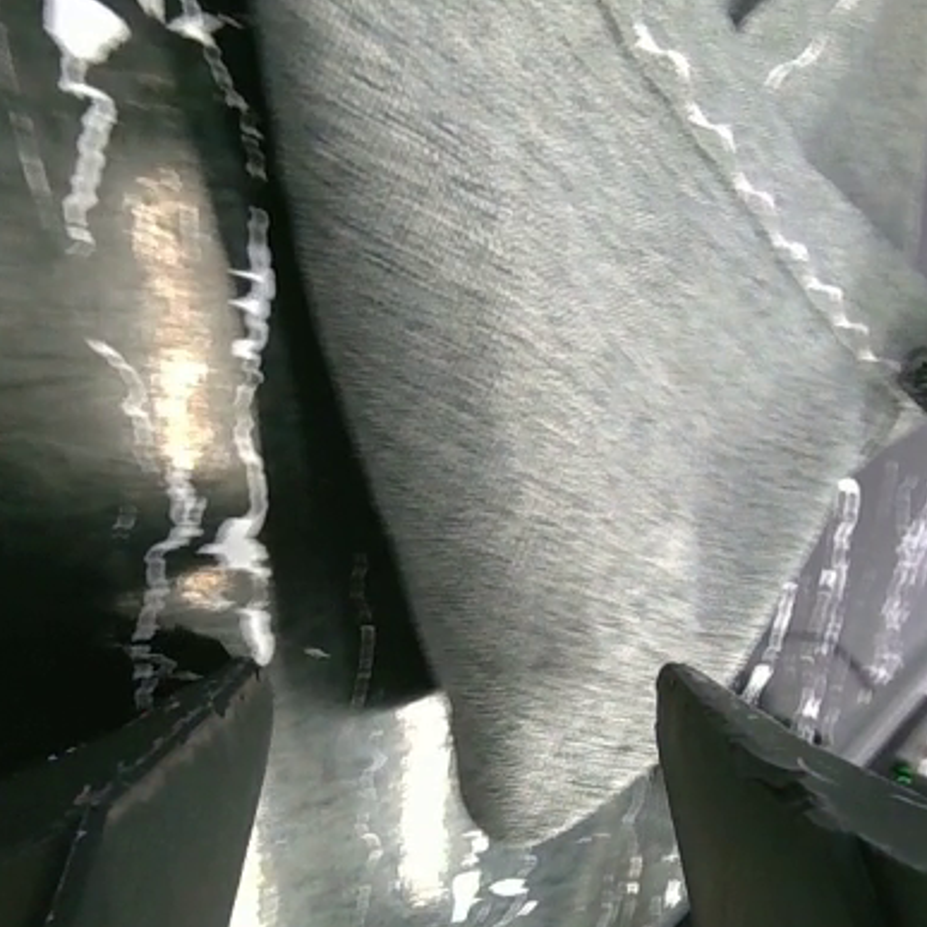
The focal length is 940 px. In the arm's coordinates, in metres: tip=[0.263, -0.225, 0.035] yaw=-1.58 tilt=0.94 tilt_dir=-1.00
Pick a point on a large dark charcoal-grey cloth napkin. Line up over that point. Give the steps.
Large dark charcoal-grey cloth napkin: pixel (607, 219)
Going straight down, the gripper lands at: (341, 631)
Error right in the image ≈ 0.042 m
Error up in the image ≈ 0.069 m
Image right, in the arm's axes = (cos(yaw), sin(yaw)) = (cos(-1.58), sin(-1.58)) = (-0.009, -1.000)
Image up, in the arm's axes = (-sin(yaw), cos(yaw)) = (1.000, -0.009)
Move = error right × image right + error up × image up = 0.042 × (-0.009, -1.000) + 0.069 × (1.000, -0.009) = (0.069, -0.043) m
Goal = tip + move = (0.263, -0.225) + (0.069, -0.043) = (0.332, -0.268) m
Length of the move = √(0.069² + (-0.043)²) = 0.081 m
Lined up already (within 0.02 m)? 0.081 ≥ 0.02, so no
